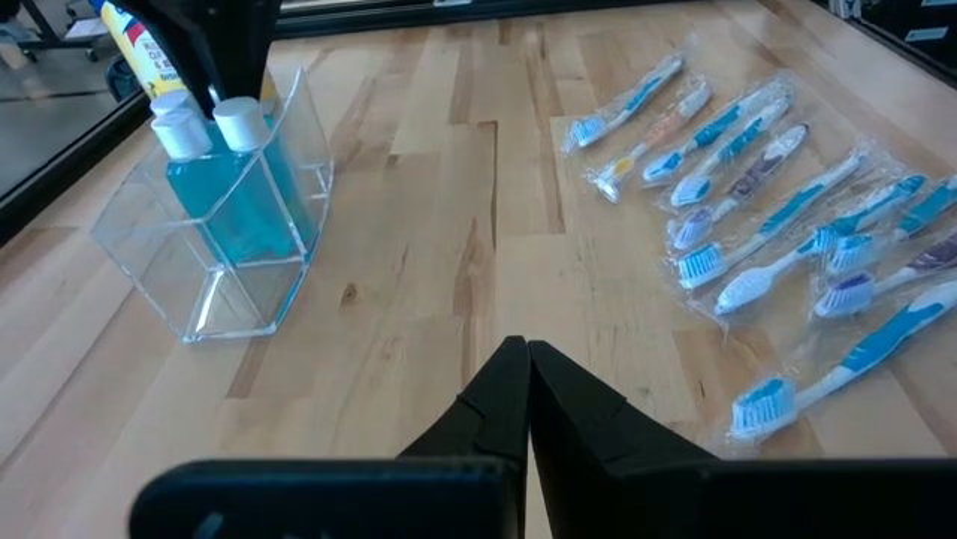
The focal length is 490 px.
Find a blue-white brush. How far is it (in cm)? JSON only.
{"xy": [706, 264], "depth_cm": 25.4}
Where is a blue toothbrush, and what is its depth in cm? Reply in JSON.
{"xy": [766, 409], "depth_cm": 19.1}
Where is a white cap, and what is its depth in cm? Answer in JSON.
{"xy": [237, 113], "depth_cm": 24.8}
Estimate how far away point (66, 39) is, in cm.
344.3
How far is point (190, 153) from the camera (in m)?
0.247
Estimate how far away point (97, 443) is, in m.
0.223
